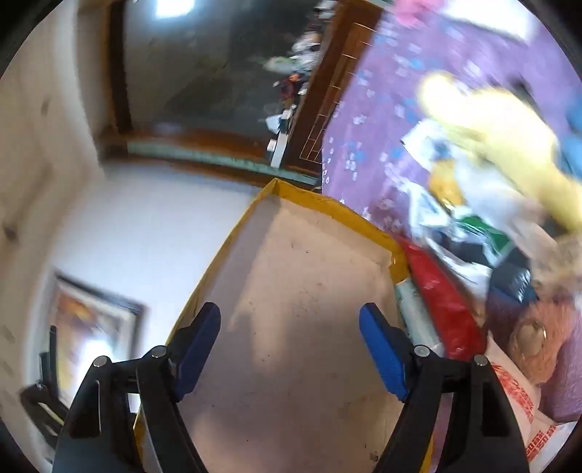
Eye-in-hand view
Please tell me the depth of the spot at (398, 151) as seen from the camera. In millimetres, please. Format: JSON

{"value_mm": 258}

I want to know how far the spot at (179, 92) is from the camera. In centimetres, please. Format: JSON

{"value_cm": 115.6}

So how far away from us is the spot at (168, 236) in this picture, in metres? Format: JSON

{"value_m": 1.747}

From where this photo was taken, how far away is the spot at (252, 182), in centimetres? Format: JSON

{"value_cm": 164.5}

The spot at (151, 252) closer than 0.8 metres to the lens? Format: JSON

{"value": false}

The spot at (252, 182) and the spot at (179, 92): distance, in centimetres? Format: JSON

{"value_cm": 91.7}

